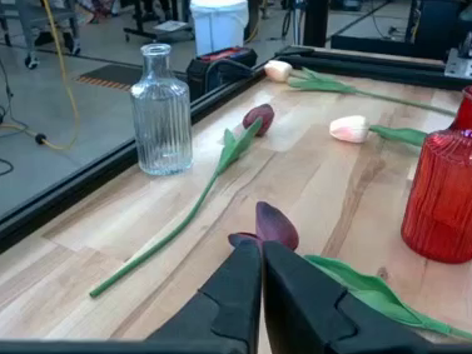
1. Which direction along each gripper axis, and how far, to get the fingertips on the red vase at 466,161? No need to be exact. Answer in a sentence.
The hand-frame displacement from the fingertips to the red vase at 466,161 is 16 cm right, 2 cm down and 17 cm forward.
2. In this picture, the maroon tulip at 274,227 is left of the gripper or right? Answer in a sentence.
Horizontally, the maroon tulip at 274,227 is offset from the gripper to the right.
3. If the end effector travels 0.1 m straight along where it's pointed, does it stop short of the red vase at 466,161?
Yep
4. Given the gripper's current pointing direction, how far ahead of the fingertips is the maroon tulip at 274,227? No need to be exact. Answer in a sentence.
Looking down the gripper's axis, the fingertips are behind the maroon tulip at 274,227 by 18 cm.
